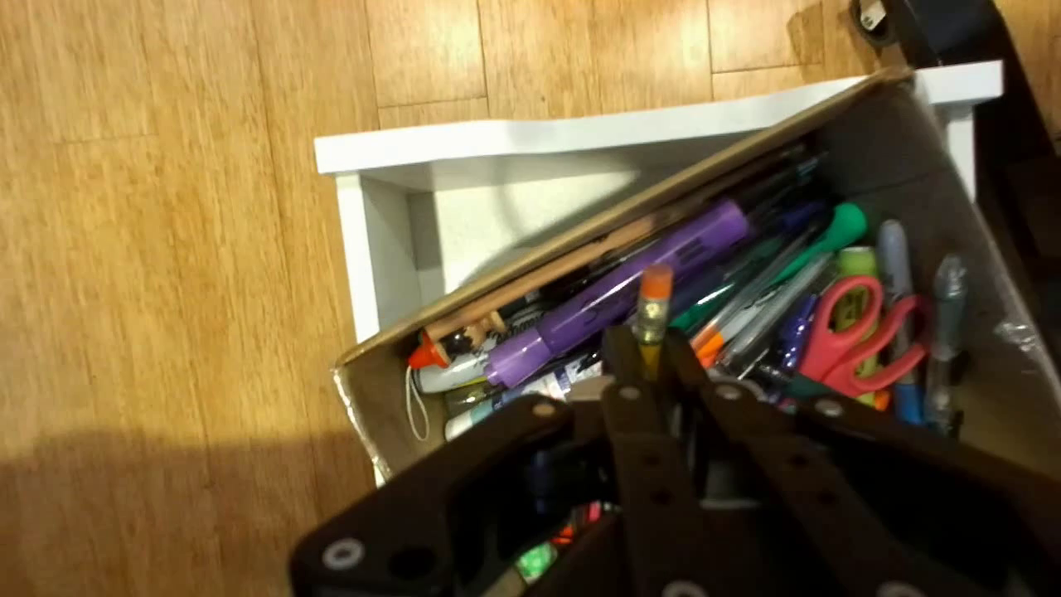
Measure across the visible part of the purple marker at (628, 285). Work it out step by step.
True size ≈ 12.1 cm
Edges: (487, 378), (743, 211)
Size in pixels = √((743 - 487)² + (378 - 211)²) = 306 px
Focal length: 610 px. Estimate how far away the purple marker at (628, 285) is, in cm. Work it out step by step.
Depth = focal length · true size / size in pixels = 610 · 12.1 / 306 = 24.1 cm
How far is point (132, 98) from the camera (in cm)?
74.9
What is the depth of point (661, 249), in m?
0.24
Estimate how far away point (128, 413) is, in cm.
79.0
